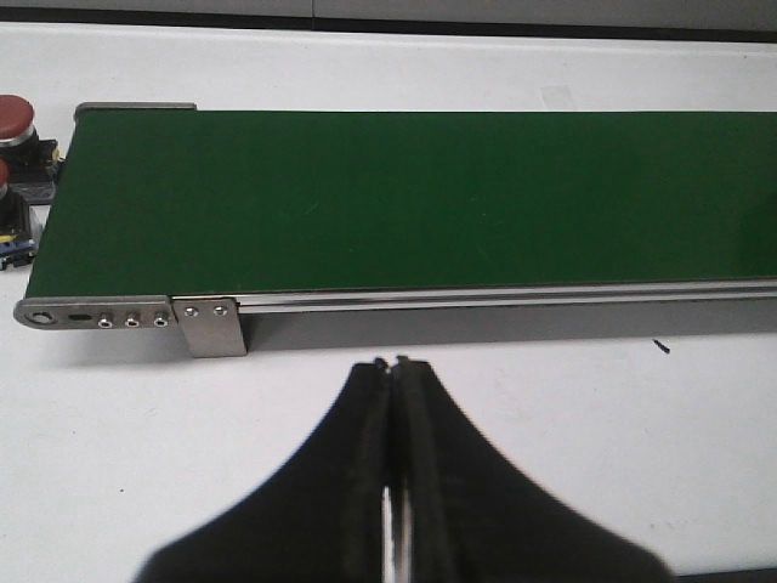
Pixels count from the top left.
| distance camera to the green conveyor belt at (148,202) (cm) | 36.0 |
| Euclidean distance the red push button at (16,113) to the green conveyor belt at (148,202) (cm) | 11.5 |
